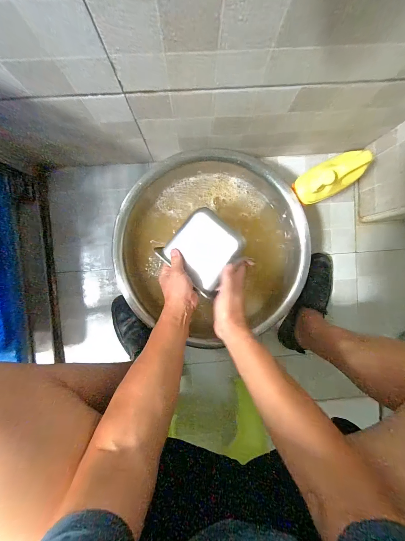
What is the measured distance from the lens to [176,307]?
449 millimetres

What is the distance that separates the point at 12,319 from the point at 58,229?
0.908 ft

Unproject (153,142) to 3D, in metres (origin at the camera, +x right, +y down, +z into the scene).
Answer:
(-0.139, -0.360, 0.676)

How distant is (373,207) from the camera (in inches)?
26.11

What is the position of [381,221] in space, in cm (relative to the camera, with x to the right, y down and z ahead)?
(49.0, -13.4, 65.7)

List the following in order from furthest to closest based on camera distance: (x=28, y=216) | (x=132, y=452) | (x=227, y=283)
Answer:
(x=28, y=216), (x=227, y=283), (x=132, y=452)

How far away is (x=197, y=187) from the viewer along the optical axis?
2.046 ft

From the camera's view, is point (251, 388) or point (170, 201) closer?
point (251, 388)

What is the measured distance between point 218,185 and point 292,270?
0.287 m

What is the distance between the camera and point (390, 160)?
0.597 metres

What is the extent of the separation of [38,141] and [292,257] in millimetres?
687

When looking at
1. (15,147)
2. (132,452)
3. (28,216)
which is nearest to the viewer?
(132,452)

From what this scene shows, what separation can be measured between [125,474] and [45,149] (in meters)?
0.699

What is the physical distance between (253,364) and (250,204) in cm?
39.8

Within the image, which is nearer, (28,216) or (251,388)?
(251,388)

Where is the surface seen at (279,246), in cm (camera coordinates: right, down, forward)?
(19.8, -6.2, 61.9)

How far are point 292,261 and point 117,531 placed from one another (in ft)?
1.842

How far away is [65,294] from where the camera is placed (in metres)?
0.739

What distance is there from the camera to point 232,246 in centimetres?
50.4

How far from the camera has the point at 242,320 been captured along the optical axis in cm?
41.6

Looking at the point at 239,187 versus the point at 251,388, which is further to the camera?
the point at 239,187

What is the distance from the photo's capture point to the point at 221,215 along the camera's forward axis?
2.042 feet

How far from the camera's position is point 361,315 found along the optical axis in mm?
733
